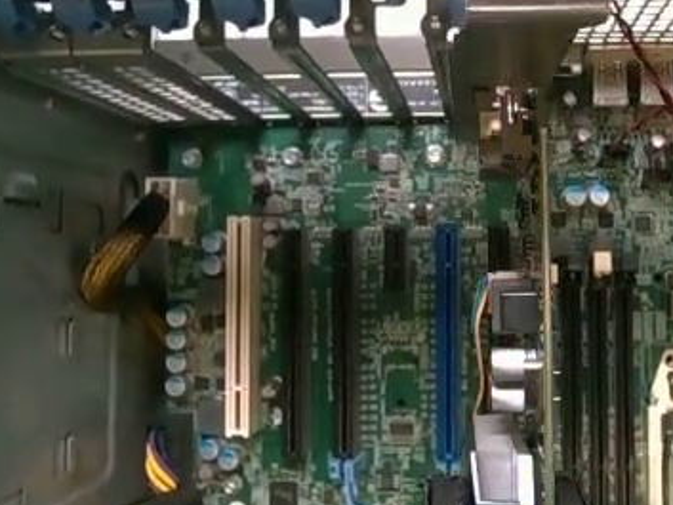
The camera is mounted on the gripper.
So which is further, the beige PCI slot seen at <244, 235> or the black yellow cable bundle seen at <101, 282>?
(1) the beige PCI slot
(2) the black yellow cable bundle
1
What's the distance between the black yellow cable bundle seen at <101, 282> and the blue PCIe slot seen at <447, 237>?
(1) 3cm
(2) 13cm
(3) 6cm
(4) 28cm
2
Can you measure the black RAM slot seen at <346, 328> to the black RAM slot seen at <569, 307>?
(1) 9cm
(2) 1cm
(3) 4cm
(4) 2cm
1
